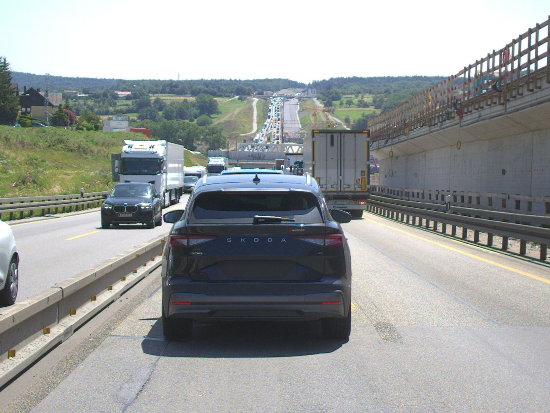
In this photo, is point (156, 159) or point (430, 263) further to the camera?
point (156, 159)

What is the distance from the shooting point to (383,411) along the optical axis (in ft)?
26.3

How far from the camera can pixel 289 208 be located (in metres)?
10.5

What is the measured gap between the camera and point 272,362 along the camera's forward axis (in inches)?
397

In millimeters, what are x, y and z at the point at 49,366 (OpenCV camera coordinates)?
(-1893, 1331, 9884)

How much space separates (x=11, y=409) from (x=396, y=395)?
2.75 metres

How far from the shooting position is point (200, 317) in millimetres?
10361

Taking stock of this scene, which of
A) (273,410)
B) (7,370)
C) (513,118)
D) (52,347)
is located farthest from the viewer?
(513,118)

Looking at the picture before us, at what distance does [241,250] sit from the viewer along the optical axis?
34.0 ft

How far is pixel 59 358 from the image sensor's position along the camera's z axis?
1025cm

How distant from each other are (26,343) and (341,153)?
43392 mm

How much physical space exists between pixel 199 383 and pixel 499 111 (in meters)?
36.9

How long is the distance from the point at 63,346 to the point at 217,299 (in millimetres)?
1542

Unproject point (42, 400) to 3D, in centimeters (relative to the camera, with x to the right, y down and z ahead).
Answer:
(-165, 137, 835)

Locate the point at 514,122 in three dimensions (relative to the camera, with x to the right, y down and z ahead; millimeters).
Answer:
(8767, -3060, 43094)

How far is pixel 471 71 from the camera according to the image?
166ft

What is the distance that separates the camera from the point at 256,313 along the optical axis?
10289mm

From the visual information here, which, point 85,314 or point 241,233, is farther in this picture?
point 85,314

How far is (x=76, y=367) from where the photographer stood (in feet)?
32.1

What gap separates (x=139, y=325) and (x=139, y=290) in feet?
13.6

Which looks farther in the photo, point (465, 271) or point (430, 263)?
point (430, 263)

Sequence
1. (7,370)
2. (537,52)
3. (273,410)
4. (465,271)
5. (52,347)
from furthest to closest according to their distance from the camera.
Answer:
(537,52)
(465,271)
(52,347)
(7,370)
(273,410)

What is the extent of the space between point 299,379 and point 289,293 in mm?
1311
